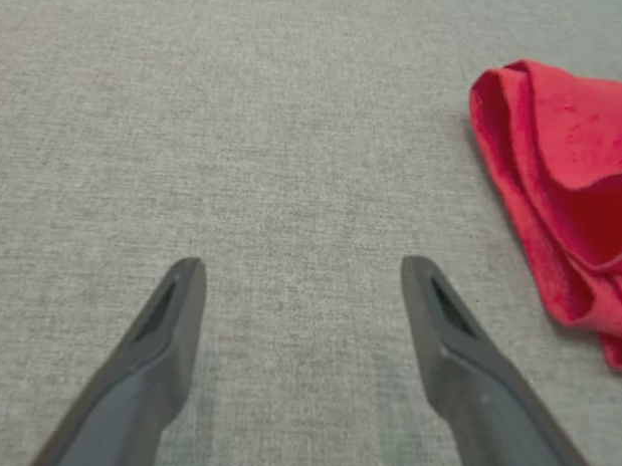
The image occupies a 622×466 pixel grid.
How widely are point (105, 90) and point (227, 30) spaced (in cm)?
6.8

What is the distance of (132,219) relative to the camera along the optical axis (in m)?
0.150

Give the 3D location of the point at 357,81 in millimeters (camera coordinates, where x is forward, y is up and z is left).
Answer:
(207, 64, -20)

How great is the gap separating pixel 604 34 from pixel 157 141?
25.2 cm

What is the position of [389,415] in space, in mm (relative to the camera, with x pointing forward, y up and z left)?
(122, -46, -20)

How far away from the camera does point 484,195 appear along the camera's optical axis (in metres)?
0.171

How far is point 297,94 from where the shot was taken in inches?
7.79

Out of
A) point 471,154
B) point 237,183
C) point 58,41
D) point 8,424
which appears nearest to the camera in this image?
point 8,424

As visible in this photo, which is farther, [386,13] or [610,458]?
[386,13]

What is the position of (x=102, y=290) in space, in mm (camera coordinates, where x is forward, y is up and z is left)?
(135, -16, 57)

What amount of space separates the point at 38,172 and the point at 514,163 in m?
0.157

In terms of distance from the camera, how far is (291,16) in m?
0.243

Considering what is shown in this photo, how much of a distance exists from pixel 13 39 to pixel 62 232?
11.8 centimetres

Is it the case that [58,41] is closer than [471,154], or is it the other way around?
[471,154]

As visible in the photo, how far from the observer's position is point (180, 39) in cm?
21.8

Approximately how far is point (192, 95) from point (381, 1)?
13.6cm

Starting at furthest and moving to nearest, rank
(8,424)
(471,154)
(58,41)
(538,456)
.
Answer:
(58,41) > (471,154) > (8,424) > (538,456)

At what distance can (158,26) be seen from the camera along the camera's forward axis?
225 millimetres

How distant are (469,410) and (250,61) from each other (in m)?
0.177

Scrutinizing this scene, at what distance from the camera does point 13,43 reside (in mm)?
207

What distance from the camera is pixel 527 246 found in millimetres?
154

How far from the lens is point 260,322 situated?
133 mm

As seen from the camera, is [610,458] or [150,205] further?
[150,205]
